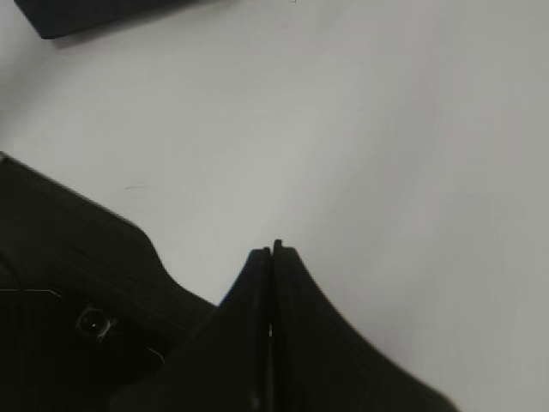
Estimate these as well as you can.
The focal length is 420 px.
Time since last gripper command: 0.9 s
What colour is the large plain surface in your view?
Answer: Pale grey or white
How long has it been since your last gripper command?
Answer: 0.9 s
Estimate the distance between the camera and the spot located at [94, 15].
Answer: Somewhere near 37.3 cm.
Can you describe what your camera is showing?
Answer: A mostly bare, pale surface is seen past dark gripper fingers at the bottom, with a dark curved shape at the lower left and part of a black object at the top left.
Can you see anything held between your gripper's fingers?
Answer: No, nothing visible
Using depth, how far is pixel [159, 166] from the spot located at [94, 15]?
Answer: Roughly 14.7 cm.
